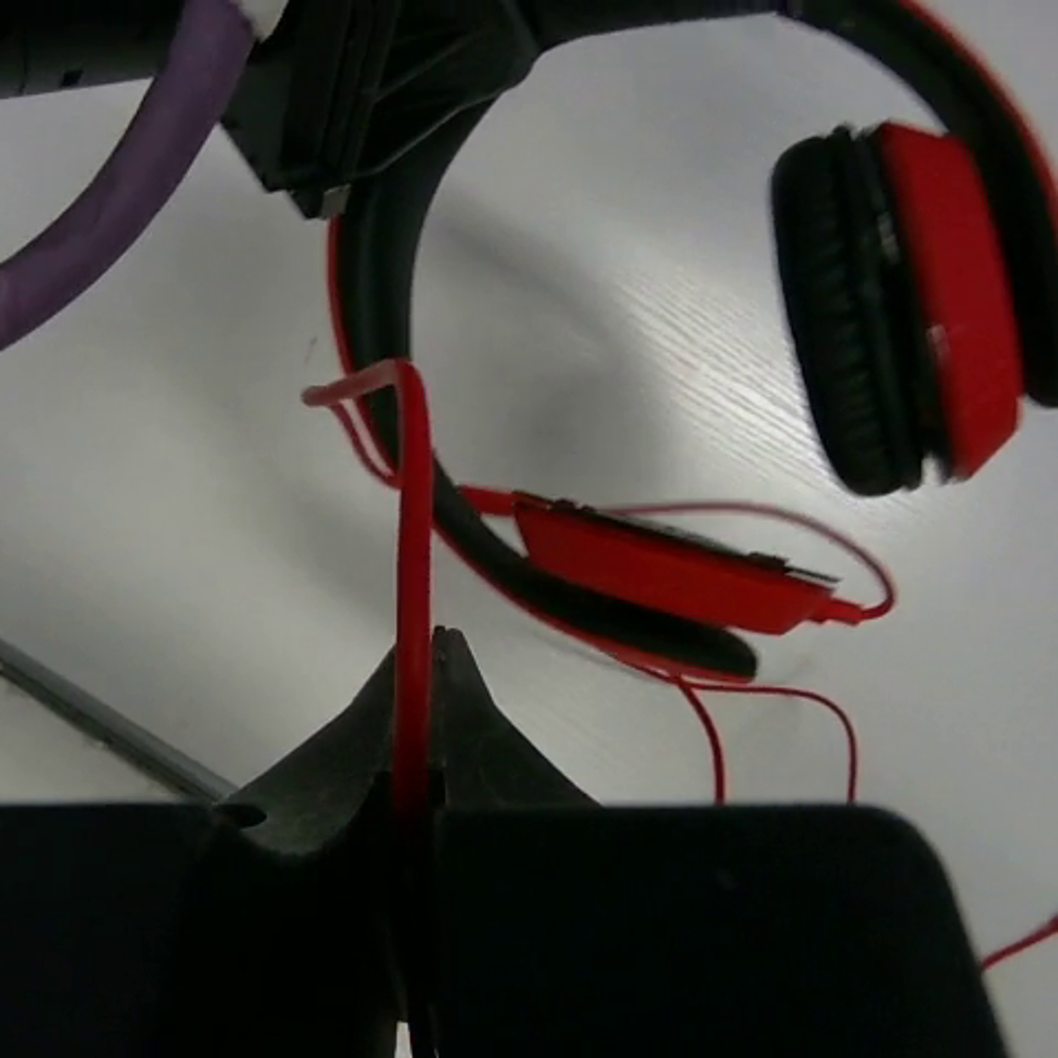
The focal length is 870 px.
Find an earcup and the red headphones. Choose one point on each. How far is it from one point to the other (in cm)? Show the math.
Earcup: at (823, 210), depth ≈ 18.5 cm
Red headphones: at (926, 254), depth ≈ 17.6 cm
Gap across the image ≈ 2.1 cm
Depth gap = 18.5 − 17.6 = 0.9 cm
Straight-line distance = √(gap across the image² + depth gap²) = √(2.1² + 0.9²) = 2.3 cm
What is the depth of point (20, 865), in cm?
3.2
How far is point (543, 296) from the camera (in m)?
0.39
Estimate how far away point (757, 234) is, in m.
0.38
